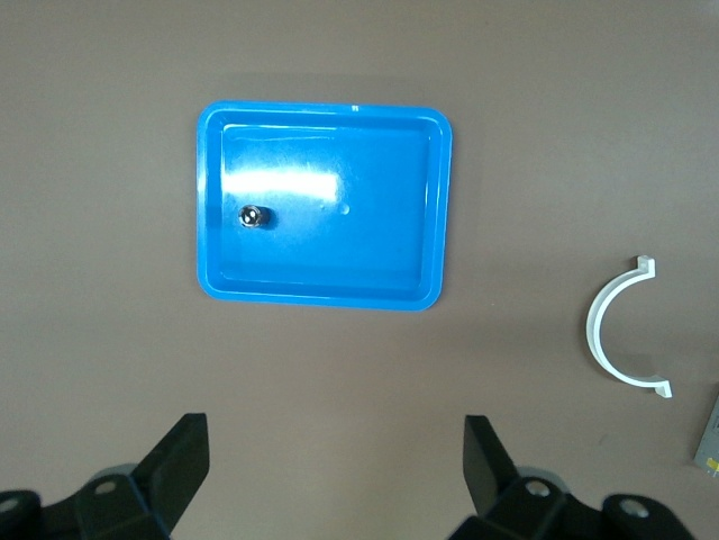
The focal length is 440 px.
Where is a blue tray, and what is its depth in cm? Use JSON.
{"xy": [338, 186], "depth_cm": 59.9}
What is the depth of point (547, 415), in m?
0.629
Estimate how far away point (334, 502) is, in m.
0.665
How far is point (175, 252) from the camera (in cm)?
62.3
